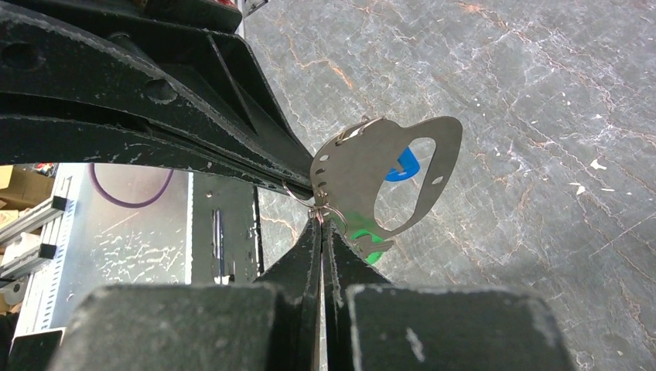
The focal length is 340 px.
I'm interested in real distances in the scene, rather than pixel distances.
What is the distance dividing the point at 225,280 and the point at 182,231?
0.403 ft

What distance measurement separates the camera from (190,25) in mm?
130

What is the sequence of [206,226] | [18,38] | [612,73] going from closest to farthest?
[18,38] → [612,73] → [206,226]

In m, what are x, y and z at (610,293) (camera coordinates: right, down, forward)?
(0.211, 0.079, 0.245)

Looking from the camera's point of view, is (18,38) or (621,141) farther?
(621,141)

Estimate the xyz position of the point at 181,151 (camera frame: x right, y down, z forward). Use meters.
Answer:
(-0.053, -0.013, 0.122)

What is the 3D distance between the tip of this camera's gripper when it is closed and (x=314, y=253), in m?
0.048

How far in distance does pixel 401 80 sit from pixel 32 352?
2.443 ft

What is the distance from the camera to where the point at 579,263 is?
0.854ft

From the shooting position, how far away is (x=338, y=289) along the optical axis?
0.245 feet

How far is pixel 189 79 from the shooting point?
134 mm

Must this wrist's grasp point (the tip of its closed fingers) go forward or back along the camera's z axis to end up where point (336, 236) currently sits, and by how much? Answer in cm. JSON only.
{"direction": "back", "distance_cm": 3.0}

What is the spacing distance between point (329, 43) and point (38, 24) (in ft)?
1.495

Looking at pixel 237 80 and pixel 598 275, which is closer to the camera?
pixel 237 80

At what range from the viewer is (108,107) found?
0.100 metres

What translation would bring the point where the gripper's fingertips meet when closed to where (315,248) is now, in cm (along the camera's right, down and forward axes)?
(-0.2, 0.3, -4.4)

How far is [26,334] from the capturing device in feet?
2.001

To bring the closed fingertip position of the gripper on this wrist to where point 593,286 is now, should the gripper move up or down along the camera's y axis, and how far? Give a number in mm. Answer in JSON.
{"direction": "down", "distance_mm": 59}

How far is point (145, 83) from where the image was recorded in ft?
0.329

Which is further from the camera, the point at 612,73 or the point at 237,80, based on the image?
the point at 612,73

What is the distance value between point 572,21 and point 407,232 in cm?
26.6

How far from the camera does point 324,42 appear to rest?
1.635 ft

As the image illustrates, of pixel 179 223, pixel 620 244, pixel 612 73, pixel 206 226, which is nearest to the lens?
pixel 620 244

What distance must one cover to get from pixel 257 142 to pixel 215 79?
0.108ft

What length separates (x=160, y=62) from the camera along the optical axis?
0.128 m

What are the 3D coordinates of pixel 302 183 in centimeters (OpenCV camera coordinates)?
(-1.1, -0.1, 14.7)

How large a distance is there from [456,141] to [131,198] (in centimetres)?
60.2
